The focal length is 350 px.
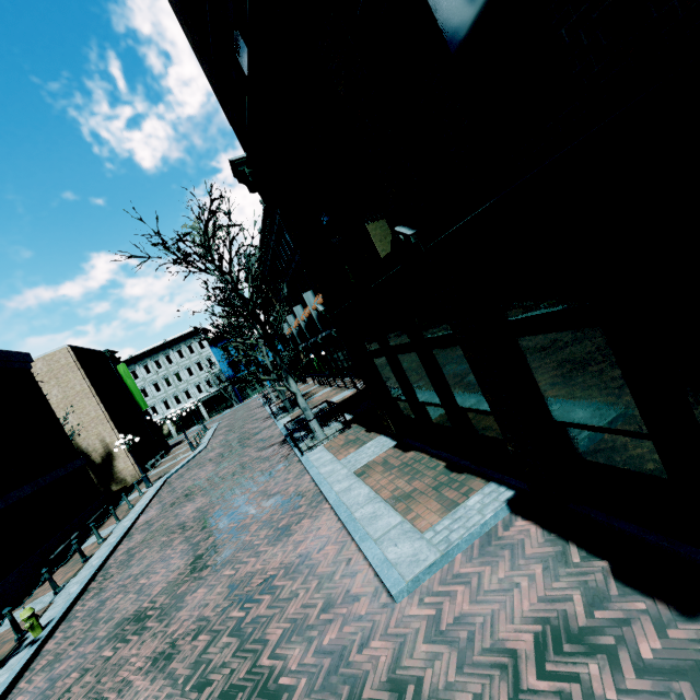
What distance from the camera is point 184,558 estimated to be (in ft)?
30.6

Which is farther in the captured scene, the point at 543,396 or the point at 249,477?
the point at 249,477

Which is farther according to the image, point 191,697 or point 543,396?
point 191,697

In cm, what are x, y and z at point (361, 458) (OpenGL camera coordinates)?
(32, -299, -962)

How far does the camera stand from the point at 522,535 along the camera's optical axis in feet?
15.6

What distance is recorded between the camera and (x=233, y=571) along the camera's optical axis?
746cm

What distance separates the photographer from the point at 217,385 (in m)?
54.3

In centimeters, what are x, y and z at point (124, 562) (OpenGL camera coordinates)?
(-726, -684, -1126)

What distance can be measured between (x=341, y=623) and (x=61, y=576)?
13.7m

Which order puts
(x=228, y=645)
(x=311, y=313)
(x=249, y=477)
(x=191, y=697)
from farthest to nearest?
(x=311, y=313) → (x=249, y=477) → (x=228, y=645) → (x=191, y=697)

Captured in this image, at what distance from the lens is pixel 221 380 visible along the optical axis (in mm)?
54750

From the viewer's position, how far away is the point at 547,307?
367cm

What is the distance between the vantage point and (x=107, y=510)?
20625 mm

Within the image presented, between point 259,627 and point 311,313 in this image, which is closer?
point 259,627

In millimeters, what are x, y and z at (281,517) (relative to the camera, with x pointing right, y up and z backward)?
(-1727, -4242, -8844)

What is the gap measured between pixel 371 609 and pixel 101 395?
3126 centimetres

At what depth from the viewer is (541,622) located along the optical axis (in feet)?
11.7

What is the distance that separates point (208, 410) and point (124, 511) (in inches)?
1450

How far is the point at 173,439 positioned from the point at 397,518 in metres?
52.7

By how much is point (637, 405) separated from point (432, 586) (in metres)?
3.38

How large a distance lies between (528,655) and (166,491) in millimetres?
19586

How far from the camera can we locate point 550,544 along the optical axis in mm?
4406

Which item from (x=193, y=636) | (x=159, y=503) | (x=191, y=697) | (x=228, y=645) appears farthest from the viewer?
(x=159, y=503)
